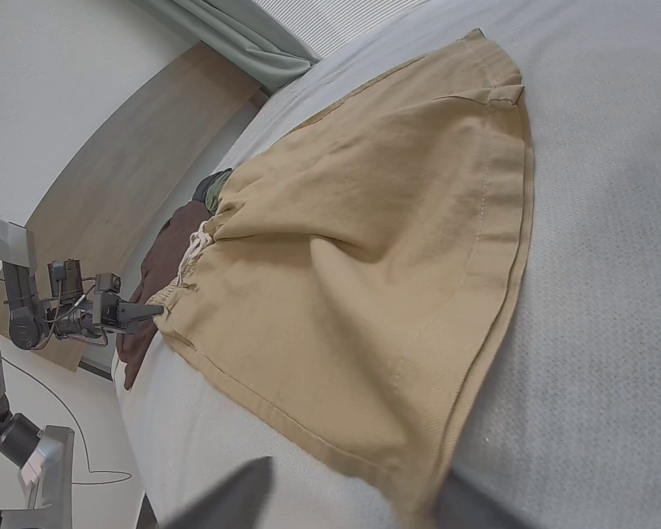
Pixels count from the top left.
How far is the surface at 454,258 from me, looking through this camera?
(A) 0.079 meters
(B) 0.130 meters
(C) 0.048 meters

B

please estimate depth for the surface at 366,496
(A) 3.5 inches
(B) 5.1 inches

A

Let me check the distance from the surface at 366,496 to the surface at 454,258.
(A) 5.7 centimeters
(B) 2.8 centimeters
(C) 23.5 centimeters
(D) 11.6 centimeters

D

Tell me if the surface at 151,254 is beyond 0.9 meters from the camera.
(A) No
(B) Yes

A

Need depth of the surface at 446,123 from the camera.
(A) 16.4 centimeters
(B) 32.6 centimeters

A

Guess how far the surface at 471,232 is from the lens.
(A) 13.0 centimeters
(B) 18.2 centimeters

A

